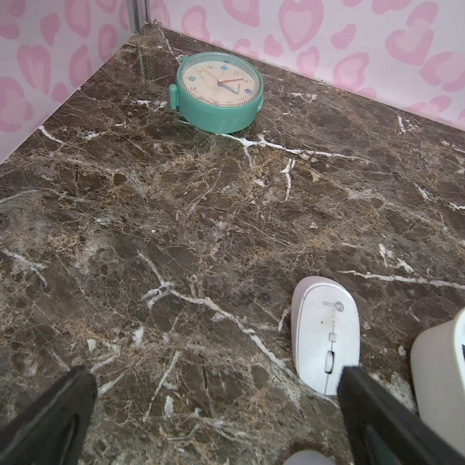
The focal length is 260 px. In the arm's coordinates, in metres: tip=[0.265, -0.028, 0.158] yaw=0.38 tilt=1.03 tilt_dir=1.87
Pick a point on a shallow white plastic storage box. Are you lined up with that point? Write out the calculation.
Shallow white plastic storage box: pixel (433, 383)
Where the gripper would land, going straight down: (194, 393)
Gap right in the image ≈ 0.191 m
Gap up in the image ≈ 0.006 m
Image right, in the arm's axes = (cos(yaw), sin(yaw)) = (cos(0.38), sin(0.38)) = (0.929, 0.371)
Image up, in the arm's axes = (-sin(yaw), cos(yaw)) = (-0.371, 0.929)
Move = gap right · image right + gap up · image up = 0.191 · (0.929, 0.371) + 0.006 · (-0.371, 0.929) = (0.175, 0.076) m
New position = tip + move = (0.265, -0.028) + (0.175, 0.076) = (0.440, 0.048) m
Distance to move = √(0.175² + 0.076²) = 0.191 m
Lined up (within 0.02 m)? 0.191 ≥ 0.02, so no
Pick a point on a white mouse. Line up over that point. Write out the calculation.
White mouse: pixel (326, 333)
Where the gripper would land, going straight down: (194, 393)
Gap right in the image ≈ 0.111 m
Gap up in the image ≈ 0.041 m
Image right, in the arm's axes = (cos(yaw), sin(yaw)) = (cos(0.38), sin(0.38)) = (0.929, 0.371)
Image up, in the arm's axes = (-sin(yaw), cos(yaw)) = (-0.371, 0.929)
Move = gap right · image right + gap up · image up = 0.111 · (0.929, 0.371) + 0.041 · (-0.371, 0.929) = (0.088, 0.079) m
New position = tip + move = (0.265, -0.028) + (0.088, 0.079) = (0.353, 0.051) m
Distance to move = √(0.088² + 0.079²) = 0.118 m
Lined up before the move (within 0.02 m)? 0.118 ≥ 0.02, so no
